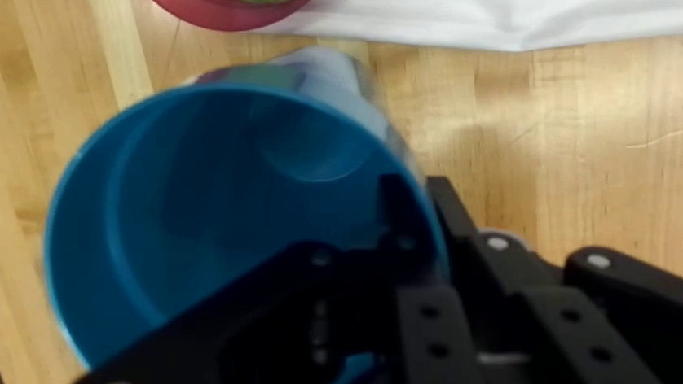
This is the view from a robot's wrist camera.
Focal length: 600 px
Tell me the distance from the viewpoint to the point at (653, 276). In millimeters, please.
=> Its depth is about 120 millimeters.
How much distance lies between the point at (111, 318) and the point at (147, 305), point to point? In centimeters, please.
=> I get 1.5 centimeters.
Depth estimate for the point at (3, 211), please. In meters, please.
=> 0.405 meters or so.
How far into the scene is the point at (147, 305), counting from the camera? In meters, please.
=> Approximately 0.181 meters.
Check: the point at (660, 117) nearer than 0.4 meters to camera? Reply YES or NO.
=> YES
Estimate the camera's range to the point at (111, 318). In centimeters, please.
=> Somewhere near 16.7 centimeters.
